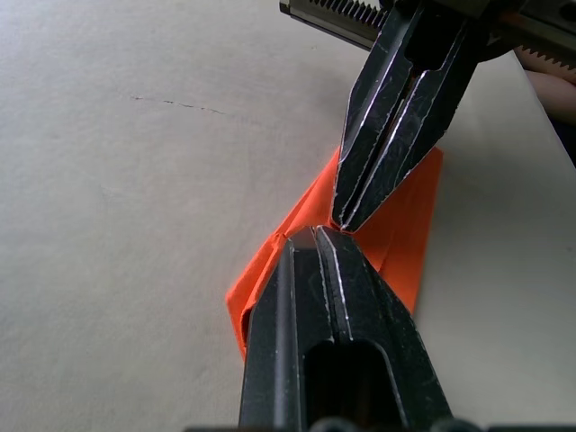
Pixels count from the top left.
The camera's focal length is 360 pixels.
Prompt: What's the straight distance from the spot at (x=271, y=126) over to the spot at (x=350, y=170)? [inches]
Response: 1.9

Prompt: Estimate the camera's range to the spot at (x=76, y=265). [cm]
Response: 9.3

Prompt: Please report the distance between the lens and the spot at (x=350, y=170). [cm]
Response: 10.5

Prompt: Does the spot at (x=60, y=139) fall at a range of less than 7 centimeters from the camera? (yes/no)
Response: no

